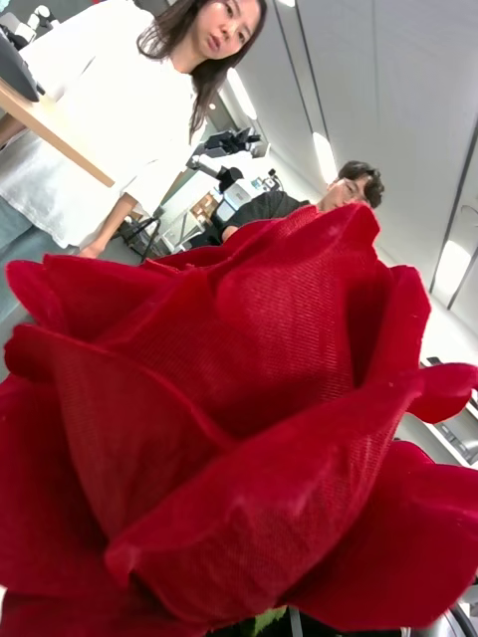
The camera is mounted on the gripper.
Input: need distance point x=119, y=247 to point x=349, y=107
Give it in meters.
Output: Somewhere around 2.95m.
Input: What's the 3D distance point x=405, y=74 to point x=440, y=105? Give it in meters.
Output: About 0.38m, straight-line.
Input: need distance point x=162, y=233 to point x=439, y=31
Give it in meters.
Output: They're about 3.65m apart.
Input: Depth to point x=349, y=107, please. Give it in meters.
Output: I'd say 3.90m.
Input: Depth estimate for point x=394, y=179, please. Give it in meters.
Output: Estimated at 4.11m.
